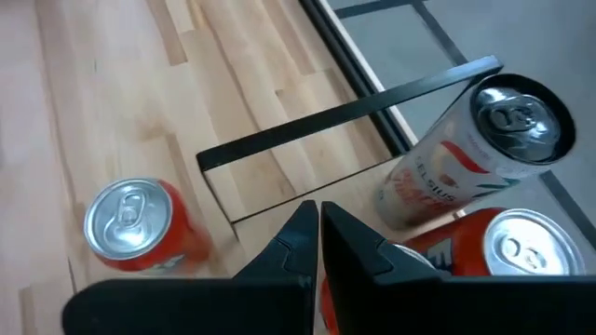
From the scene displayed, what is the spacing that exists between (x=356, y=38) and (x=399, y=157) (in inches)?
56.39

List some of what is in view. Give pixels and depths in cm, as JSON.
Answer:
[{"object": "tall white slim can", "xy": [471, 154], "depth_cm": 15.6}]

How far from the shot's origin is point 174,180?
0.332 metres

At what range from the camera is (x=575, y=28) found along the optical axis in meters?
1.757

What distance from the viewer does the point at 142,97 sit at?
1.219 feet

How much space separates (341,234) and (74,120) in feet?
1.287

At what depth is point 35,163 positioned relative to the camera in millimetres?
328

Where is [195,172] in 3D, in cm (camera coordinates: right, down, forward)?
(-11.2, 0.8, 33.8)

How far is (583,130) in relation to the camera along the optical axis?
1.466m

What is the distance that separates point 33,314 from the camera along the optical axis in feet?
0.891

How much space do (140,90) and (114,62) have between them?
59 mm

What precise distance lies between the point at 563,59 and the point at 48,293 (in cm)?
229.2

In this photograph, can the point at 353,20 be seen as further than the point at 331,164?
Yes

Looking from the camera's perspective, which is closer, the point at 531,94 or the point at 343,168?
the point at 531,94

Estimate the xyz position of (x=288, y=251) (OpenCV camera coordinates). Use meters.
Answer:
(-0.002, 0.019, 0.068)

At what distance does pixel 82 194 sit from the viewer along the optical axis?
318 millimetres

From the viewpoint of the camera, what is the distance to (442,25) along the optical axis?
166.6 cm

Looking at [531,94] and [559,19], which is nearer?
[531,94]
